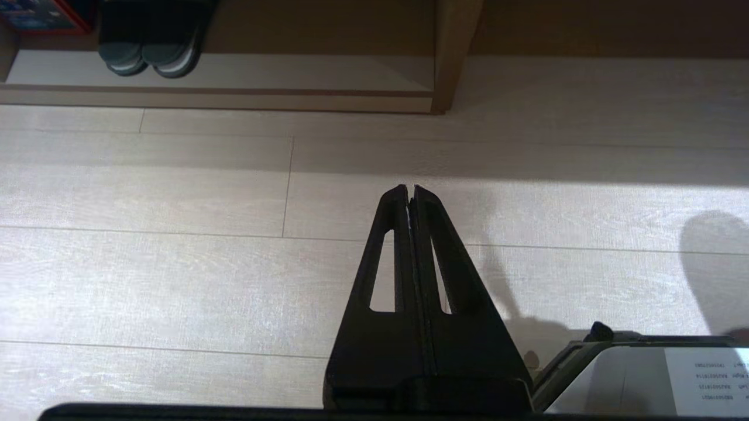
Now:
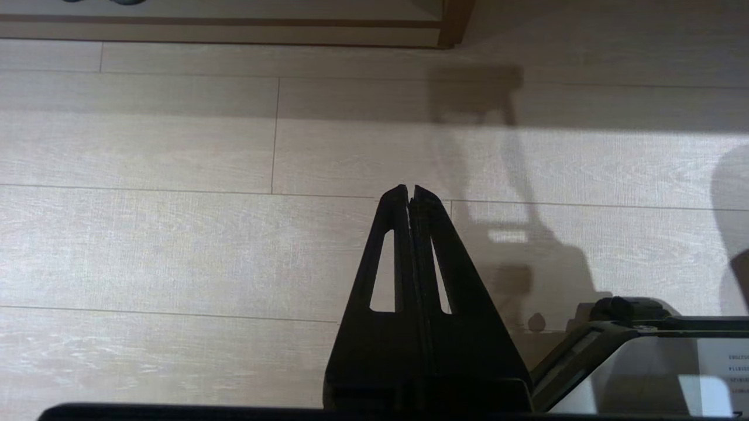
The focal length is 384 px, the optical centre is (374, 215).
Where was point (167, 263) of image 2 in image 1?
[181, 301]
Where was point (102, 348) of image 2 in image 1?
[110, 384]
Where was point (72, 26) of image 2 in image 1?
[122, 95]
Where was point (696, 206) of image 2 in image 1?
[669, 249]
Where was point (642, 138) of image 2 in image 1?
[613, 189]
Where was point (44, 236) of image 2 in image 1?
[70, 275]
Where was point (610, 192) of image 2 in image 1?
[589, 236]
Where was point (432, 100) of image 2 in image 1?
[426, 157]
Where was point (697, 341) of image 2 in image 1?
[665, 351]
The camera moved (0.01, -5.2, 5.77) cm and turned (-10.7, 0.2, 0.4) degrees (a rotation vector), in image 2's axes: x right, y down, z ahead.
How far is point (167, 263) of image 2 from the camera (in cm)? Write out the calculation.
Same point in image 1: (181, 301)
Lens distortion: small
Corrected for the turn = (181, 301) rotated by (10.7, -0.2, -0.4) degrees = (184, 229)
Disparity in y = 229 - 263 = -34 px
Pixels from centre = 229 - 215 = 14 px
Depth = (focal length * move down - pixels from centre * move ahead) / disparity = (384 * (-5.2) - 14 * 5.77) / (-34) = (-1996.8 - 80.78) / (-34) = -2077.58 / (-34) = 61.1 cm
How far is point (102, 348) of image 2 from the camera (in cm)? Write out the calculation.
Same point in image 1: (110, 384)
Lens distortion: small
Corrected for the turn = (110, 384) rotated by (10.7, -0.2, -0.4) degrees = (125, 306)
Disparity in y = 306 - 348 = -42 px
Pixels from centre = 306 - 215 = 91 px
Depth = (focal length * move down - pixels from centre * move ahead) / disparity = (384 * (-5.2) - 91 * 5.77) / (-42) = (-1996.8 - 525.07) / (-42) = -2521.87 / (-42) = 60.0 cm
